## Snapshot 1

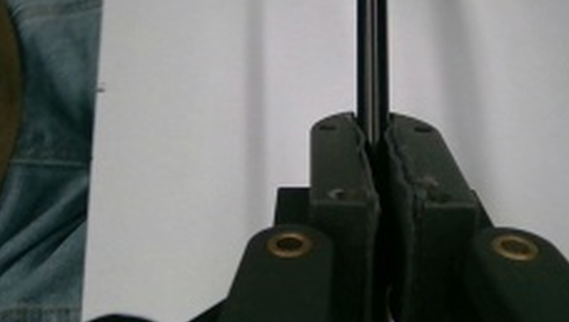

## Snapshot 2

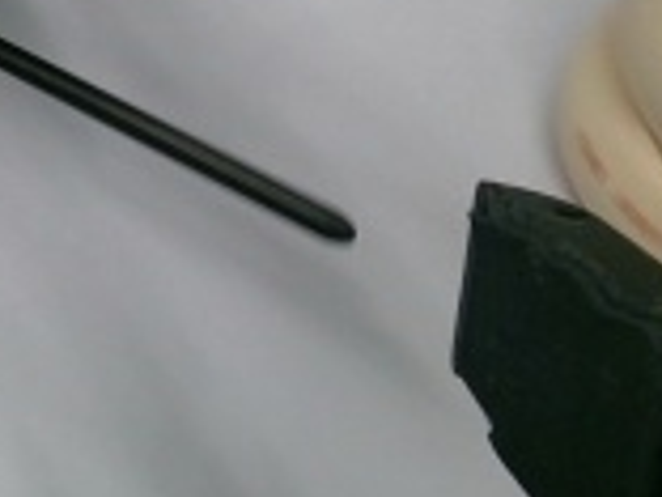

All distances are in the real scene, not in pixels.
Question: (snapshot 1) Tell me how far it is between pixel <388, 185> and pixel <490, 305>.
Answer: Approximately 1.2 inches.

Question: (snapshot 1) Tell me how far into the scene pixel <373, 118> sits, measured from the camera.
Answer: Approximately 4.0 inches.

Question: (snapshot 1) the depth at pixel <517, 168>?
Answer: Approximately 6.8 inches.

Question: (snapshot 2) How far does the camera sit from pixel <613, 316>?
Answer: Approximately 3.2 inches.

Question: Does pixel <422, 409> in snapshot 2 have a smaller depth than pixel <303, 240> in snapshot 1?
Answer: No.

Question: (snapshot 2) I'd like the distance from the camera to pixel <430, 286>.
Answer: Approximately 9.1 inches.

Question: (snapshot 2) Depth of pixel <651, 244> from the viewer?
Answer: Approximately 8.8 inches.

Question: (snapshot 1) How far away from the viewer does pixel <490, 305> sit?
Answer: Approximately 2.5 inches.

